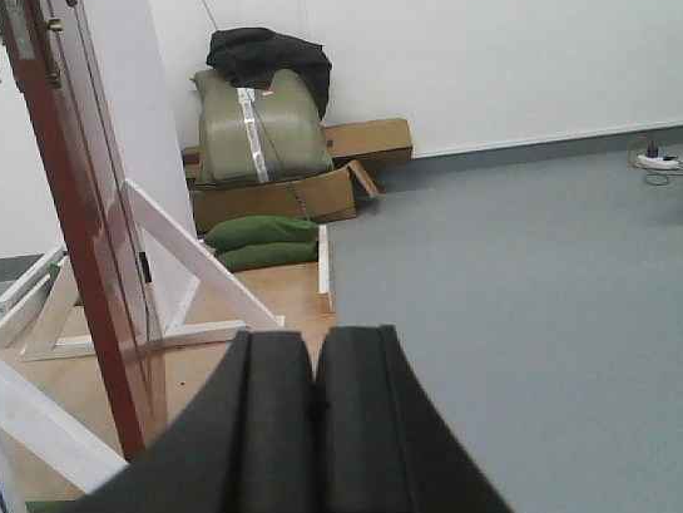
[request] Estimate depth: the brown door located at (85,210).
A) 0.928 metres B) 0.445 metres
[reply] A
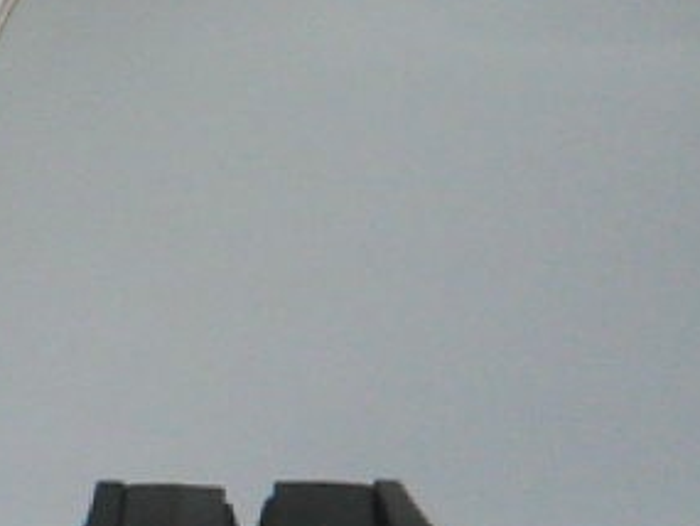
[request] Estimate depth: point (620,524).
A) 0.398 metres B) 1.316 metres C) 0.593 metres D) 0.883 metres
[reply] B
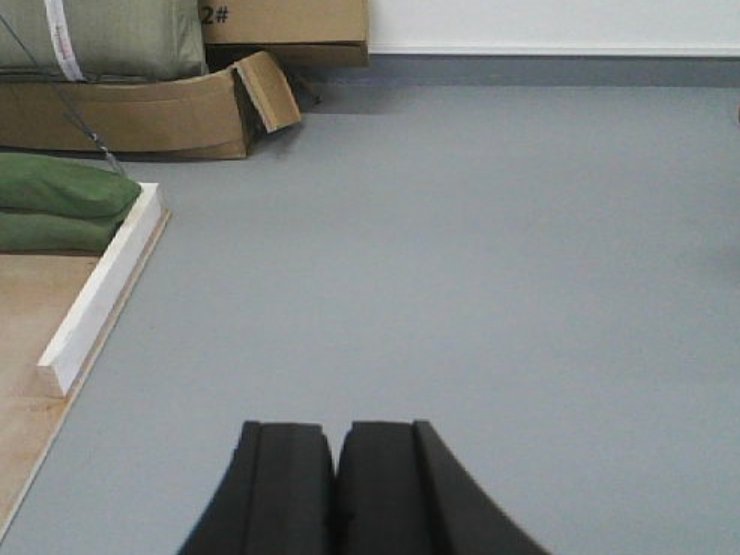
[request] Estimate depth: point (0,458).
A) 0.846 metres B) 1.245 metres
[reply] B
